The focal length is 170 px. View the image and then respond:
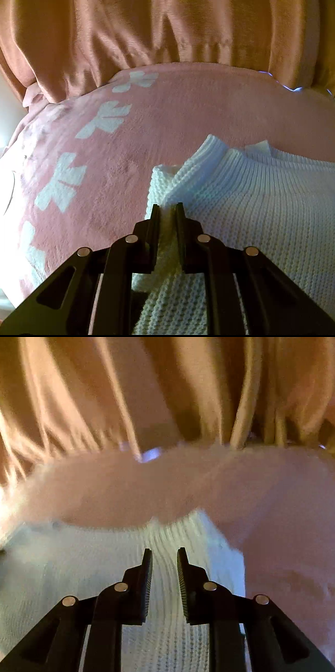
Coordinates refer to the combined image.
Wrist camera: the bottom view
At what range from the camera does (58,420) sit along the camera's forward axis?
1.167 feet

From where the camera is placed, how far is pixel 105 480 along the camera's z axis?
0.372m

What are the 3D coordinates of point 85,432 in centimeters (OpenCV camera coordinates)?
(-22.3, -19.9, 40.2)

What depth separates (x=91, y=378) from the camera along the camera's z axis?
28.0cm

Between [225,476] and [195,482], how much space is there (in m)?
0.060

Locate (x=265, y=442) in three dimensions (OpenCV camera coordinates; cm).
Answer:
(23.9, -15.3, 35.1)

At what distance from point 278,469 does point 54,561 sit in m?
0.442

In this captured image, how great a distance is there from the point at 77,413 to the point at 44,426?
0.135 meters

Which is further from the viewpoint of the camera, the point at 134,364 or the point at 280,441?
the point at 280,441

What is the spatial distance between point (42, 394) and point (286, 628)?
21.74 inches

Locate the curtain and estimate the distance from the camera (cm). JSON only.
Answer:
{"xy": [136, 395], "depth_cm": 27.7}

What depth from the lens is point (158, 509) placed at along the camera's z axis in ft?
0.952

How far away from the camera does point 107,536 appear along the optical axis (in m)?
0.236

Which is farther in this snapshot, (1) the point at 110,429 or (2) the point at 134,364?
(1) the point at 110,429

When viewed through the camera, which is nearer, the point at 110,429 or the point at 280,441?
the point at 280,441

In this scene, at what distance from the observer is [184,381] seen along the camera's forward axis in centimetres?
28.3

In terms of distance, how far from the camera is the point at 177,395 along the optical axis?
1.017 feet

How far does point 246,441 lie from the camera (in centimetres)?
34.4
